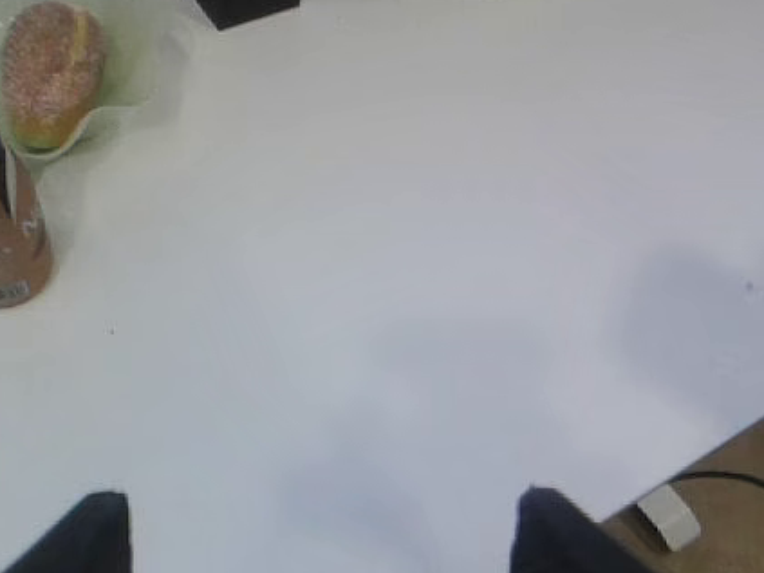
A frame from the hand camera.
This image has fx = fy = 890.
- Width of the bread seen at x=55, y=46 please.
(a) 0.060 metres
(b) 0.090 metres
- (a)
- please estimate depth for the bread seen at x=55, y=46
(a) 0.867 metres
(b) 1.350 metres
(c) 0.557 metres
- (c)
